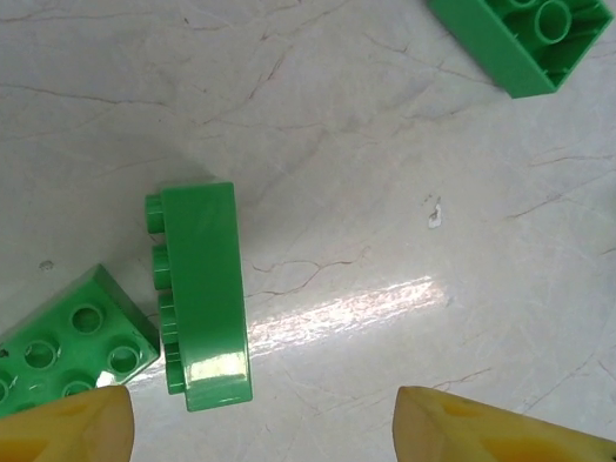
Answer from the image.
Across the image, toward the flat green lego at [38, 359], which way does the long green lego at [199, 294] need to go? Left or right?
left
Is the width of the long green lego at [199, 294] smaller than 1cm?
No.
